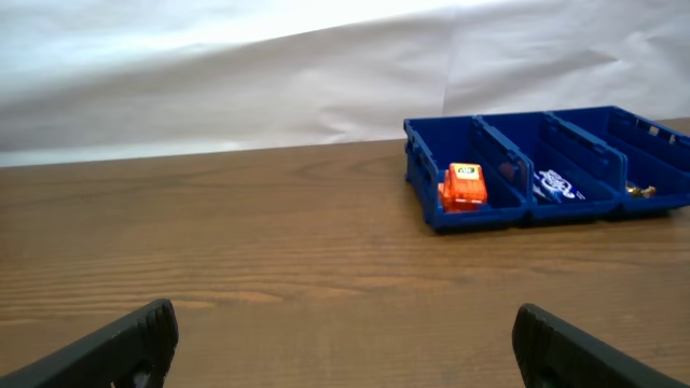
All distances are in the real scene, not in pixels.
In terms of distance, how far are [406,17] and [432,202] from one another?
0.306 meters

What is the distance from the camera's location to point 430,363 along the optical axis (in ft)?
0.861

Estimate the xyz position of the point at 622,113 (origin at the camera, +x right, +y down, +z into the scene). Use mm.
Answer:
(381, -109, 462)

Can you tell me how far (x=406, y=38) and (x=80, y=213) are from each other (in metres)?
0.534

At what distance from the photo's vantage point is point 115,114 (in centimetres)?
58.7

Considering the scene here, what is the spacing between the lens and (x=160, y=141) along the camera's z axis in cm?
61.5

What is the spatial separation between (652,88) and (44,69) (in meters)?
1.018

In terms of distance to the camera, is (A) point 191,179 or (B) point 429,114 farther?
(B) point 429,114

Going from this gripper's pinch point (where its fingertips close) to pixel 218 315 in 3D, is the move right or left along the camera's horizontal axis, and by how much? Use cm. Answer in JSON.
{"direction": "left", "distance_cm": 10.7}

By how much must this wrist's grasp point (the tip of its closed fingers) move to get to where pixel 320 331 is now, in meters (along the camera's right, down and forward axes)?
(-0.014, 0.079, 0.196)

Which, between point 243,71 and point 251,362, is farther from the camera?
point 243,71

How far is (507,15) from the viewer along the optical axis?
52.8cm

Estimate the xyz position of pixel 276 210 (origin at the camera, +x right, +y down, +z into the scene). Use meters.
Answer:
(-0.079, 0.020, 0.454)

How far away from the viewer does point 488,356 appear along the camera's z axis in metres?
0.264

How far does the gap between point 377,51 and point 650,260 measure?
0.430 meters

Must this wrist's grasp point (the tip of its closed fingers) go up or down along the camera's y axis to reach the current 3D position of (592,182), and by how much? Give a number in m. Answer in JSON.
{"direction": "up", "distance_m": 0.050}

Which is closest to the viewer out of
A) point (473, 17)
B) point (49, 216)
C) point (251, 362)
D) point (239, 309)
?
point (251, 362)

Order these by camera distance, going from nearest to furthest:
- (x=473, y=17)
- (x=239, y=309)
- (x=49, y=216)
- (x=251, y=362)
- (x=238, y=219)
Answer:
(x=251, y=362) → (x=239, y=309) → (x=238, y=219) → (x=49, y=216) → (x=473, y=17)

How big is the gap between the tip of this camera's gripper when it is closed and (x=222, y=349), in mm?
227

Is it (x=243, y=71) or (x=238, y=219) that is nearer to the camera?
(x=238, y=219)

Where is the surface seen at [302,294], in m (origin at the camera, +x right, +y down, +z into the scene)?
(-0.033, 0.094, 0.329)

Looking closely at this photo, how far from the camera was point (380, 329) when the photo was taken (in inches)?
11.44

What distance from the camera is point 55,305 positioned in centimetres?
33.4

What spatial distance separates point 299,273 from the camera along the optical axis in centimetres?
35.4

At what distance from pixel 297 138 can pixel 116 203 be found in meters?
0.295

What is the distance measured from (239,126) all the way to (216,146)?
60mm

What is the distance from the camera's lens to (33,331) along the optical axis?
0.309m
